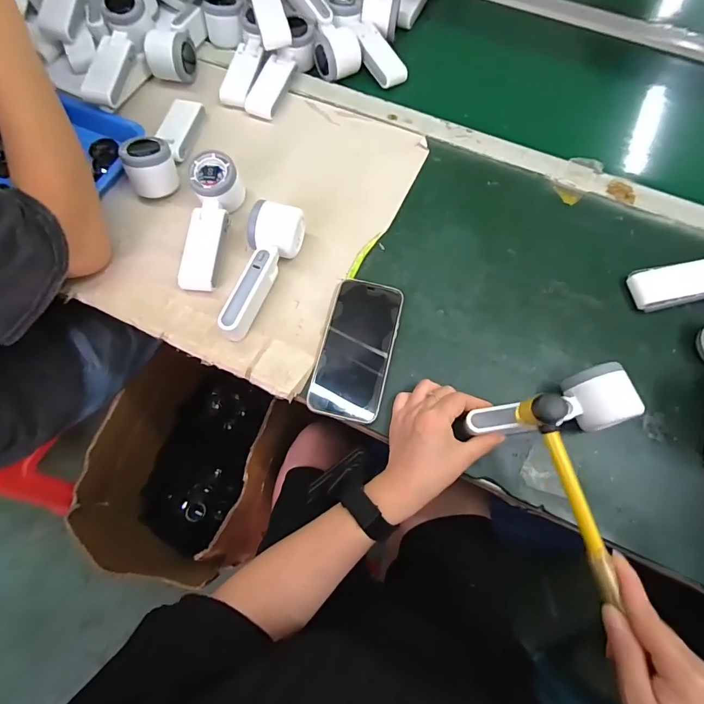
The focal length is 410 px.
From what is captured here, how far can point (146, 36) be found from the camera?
58.3cm

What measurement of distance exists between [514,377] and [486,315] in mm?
78

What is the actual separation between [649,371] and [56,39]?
87.0 centimetres

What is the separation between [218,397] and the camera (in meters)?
1.03

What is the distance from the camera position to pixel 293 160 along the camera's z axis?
0.56 meters

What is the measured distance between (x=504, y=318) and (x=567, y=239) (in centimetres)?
14.2

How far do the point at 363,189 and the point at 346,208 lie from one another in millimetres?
40

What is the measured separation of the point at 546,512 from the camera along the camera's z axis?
0.40 metres

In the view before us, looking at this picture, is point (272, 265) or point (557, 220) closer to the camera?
point (272, 265)

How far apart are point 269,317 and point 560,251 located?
14.33 inches

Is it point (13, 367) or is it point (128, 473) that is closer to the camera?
point (13, 367)

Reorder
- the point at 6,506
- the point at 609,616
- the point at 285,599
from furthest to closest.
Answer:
1. the point at 6,506
2. the point at 285,599
3. the point at 609,616

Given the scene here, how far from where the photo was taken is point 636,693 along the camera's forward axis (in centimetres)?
27.6

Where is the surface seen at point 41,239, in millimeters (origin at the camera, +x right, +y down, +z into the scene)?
(-307, -111, 406)

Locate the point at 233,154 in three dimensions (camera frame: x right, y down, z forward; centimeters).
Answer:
(-16.0, -26.7, 55.5)

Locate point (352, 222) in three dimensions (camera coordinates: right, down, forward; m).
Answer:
(0.000, -0.166, 0.526)

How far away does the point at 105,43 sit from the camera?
1.837 ft

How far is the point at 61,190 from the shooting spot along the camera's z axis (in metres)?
0.42

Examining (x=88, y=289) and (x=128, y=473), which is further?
(x=128, y=473)

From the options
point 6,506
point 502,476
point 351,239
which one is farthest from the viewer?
point 6,506

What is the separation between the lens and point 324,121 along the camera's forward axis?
0.59m

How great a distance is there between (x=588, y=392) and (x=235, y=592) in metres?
0.38

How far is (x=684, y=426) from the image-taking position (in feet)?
1.38
